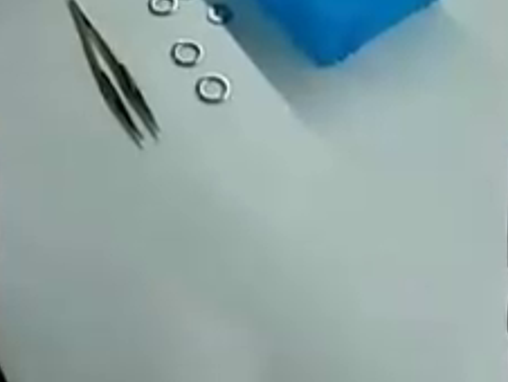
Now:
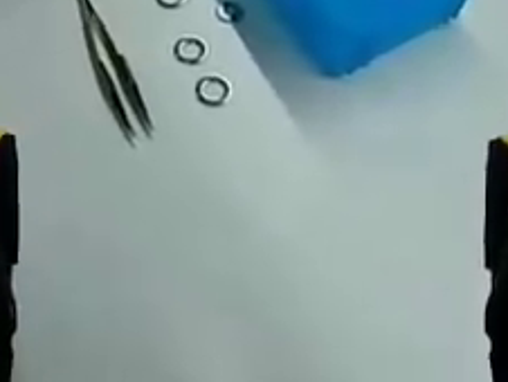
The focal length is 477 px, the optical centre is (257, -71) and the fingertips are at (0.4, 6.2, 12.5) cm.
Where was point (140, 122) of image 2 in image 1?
[146, 124]
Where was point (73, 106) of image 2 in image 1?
[76, 116]
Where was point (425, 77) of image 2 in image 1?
[414, 59]
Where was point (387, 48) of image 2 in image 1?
[374, 34]
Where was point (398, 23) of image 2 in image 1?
[382, 9]
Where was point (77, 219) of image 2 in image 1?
[86, 223]
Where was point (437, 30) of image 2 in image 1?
[419, 12]
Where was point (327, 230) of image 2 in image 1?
[335, 211]
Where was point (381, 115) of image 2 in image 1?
[375, 99]
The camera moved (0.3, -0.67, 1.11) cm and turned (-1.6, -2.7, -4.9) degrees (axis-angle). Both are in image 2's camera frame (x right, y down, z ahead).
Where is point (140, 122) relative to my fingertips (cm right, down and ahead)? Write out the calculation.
Same point in image 1: (146, 124)
Lens distortion: noticeable, but triangulation still works here
Without the rotation = (146, 124) rotated by (1.6, 2.7, 4.9) degrees = (155, 98)
Parallax in y = 98 - 122 = -24 px
Pixels from centre = 98 - (-71) = 169 px
Depth = (focal length · move down - pixels from centre · move ahead) / parallax = (477 · (-0.67) - 169 · 1.11) / (-24) = (-319.59 - 187.59) / (-24) = -507.18 / (-24) = 21.1 cm
Right of the camera ≈ -5.7 cm
Down from the camera ≈ 9.3 cm
From the fingertips = (right, down, depth) - fingertips = (-5.7, 9.3, 21.1) - (0.4, 6.2, 12.5) = (-6.1, 3.1, 8.6) cm
Between the fingers? no
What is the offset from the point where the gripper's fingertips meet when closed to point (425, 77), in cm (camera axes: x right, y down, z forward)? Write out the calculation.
Same point in image 1: (414, 59)
Lens distortion: too large to triangulate
Estimated depth ≈ 25.2 cm
Right of the camera ≈ 9.6 cm
Down from the camera ≈ 8.5 cm
From the fingertips = (right, down, depth) - fingertips = (9.6, 8.5, 25.2) - (0.4, 6.2, 12.5) = (9.2, 2.3, 12.7) cm
Between the fingers? no
